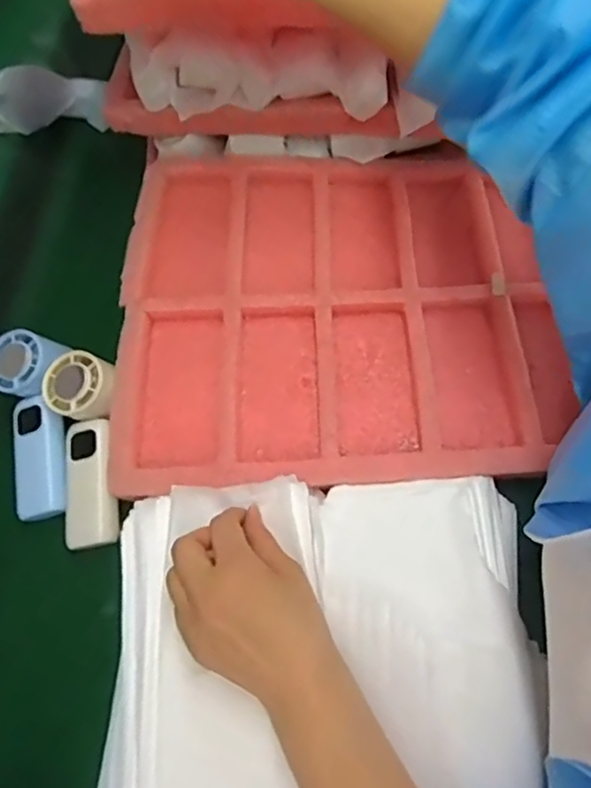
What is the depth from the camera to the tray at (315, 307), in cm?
51.8
